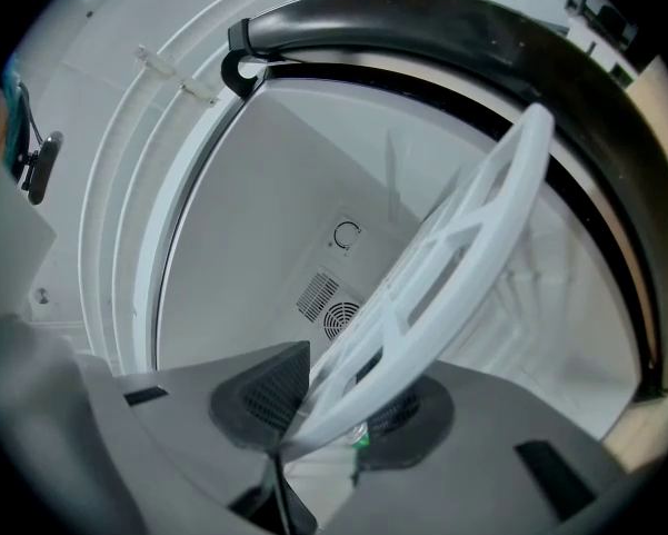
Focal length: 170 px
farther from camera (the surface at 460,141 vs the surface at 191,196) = The surface at 191,196.
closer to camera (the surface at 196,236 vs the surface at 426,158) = The surface at 426,158.
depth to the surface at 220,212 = 12.5 centimetres.
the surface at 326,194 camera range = 22.3 centimetres.
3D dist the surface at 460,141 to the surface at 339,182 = 17.4 centimetres.
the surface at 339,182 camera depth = 20.5 centimetres.
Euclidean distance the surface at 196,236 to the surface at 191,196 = 3.5 centimetres.
